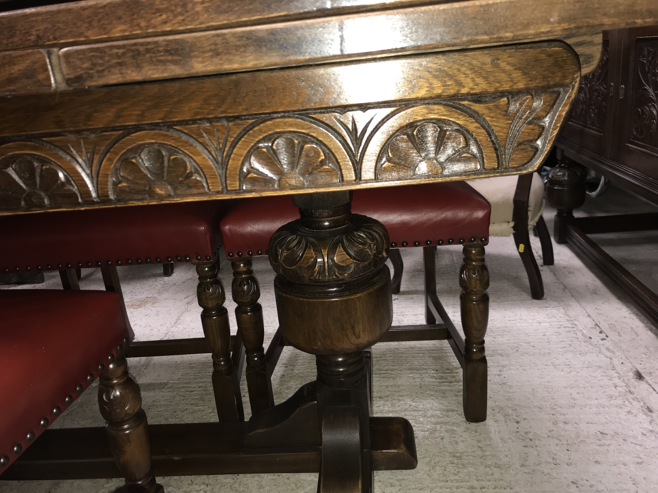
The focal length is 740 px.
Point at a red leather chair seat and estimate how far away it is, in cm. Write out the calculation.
Pixel: (376, 203)
Edge pixels: (220, 225), (489, 209)
Apparent size = √((489 - 220)² + (225 - 209)²) = 269 px
Physical size ≈ 49.1 cm
Depth = focal length · physical size / apparent size = 740 · 49.1 / 269 = 135.1 cm
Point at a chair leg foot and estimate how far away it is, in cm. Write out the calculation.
Pixel: (475, 330)
Edge pixels: (474, 243), (475, 422)
Apparent size = √((475 - 474)² + (422 - 243)²) = 179 px
Physical size ≈ 34.7 cm
Depth = focal length · physical size / apparent size = 740 · 34.7 / 179 = 143.5 cm
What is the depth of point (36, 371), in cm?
95.5
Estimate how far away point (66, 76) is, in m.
0.818
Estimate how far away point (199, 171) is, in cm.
85.9
